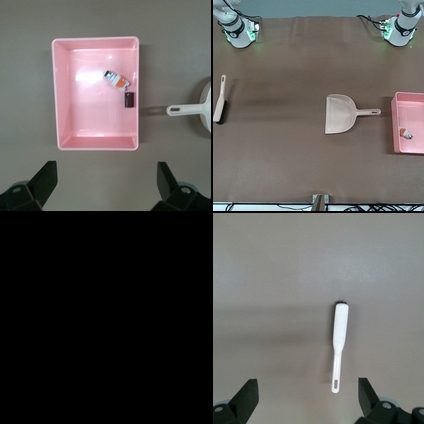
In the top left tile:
Q: To grab the dark maroon cylinder seen at (129, 99), do I steer left or right?
A: right
Q: In the wrist-mounted camera's picture, how far above or below the tool's aim does the dark maroon cylinder seen at (129, 99) appear? A rough figure will do.
A: up: 53 mm
Q: How far the fingers are from the white-and-green component seen at (116, 80)? A rough figure will do.
A: 425 mm
